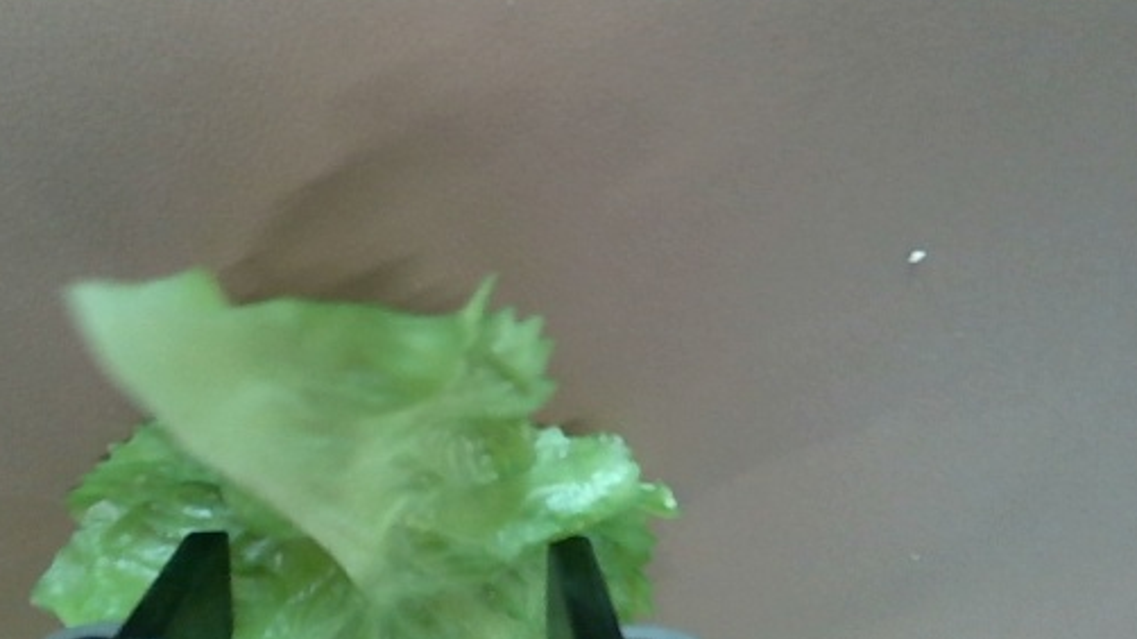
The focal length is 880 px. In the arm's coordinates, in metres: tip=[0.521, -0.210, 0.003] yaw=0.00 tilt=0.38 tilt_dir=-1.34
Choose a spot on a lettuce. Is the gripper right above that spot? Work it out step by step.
Lettuce: at (363, 447)
Where the gripper would land: (394, 579)
Error right in the image ≈ -0.003 m
Error up in the image ≈ 0.046 m
Image right, in the arm's axes = (cos(yaw), sin(yaw)) = (cos(0.00), sin(0.00)) = (1.000, 0.000)
Image up, in the arm's axes = (-sin(yaw), cos(yaw)) = (0.000, 1.000)
Move = error right × image right + error up × image up = -0.003 × (1.000, 0.000) + 0.046 × (0.000, 1.000) = (-0.003, 0.046) m
Target = tip + move = (0.521, -0.210) + (-0.003, 0.046) = (0.518, -0.164) m
Distance to move = √((-0.003)² + 0.046²) = 0.046 m
Lined up (within 0.02 m)? 0.046 ≥ 0.02, so no
